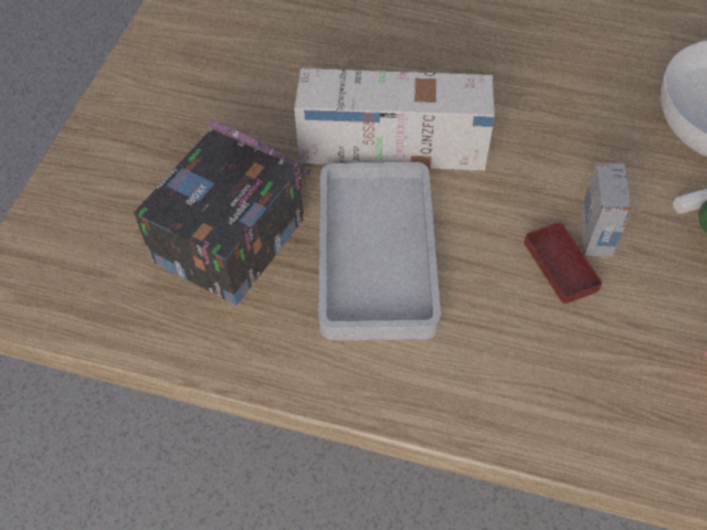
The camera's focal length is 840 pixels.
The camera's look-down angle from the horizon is 56 degrees.
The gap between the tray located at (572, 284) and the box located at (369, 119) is 8.4 cm.
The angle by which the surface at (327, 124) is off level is 90 degrees.
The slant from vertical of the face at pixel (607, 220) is 0 degrees.
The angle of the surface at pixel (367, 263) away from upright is 90 degrees.
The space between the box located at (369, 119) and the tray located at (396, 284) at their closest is 1.0 cm.
